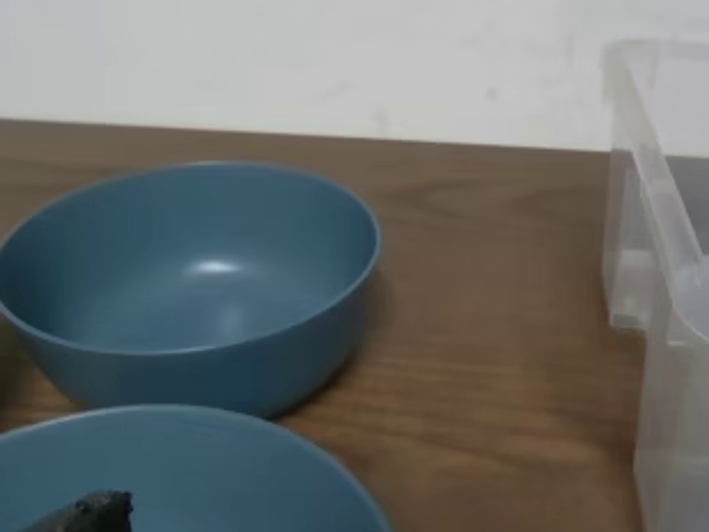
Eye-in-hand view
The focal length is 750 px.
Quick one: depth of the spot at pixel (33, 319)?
about 0.353m
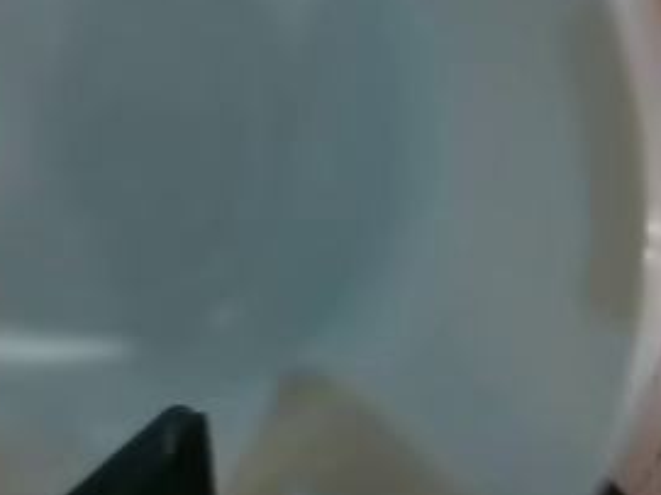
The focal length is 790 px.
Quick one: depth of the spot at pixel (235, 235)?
about 0.107m
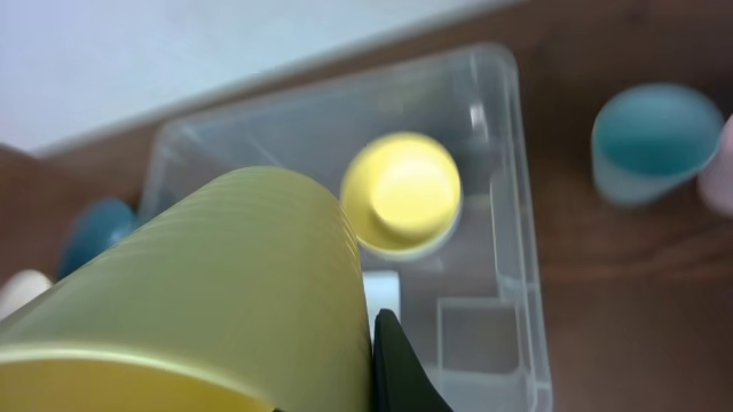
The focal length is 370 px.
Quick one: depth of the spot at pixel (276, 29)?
about 0.484m
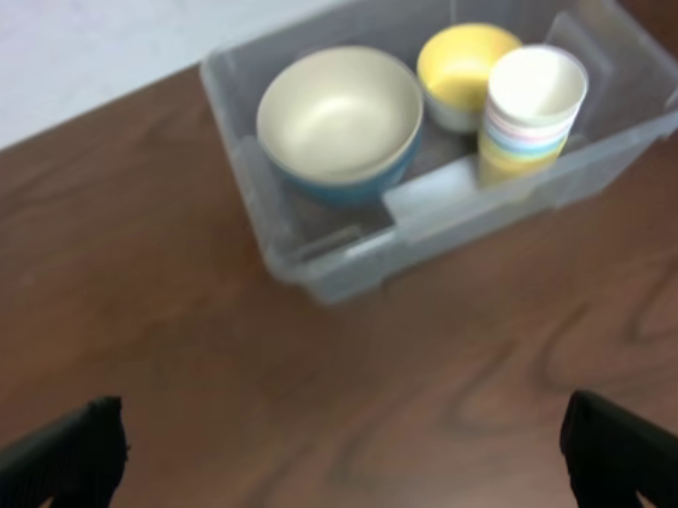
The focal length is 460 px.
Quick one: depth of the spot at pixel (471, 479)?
about 0.406m
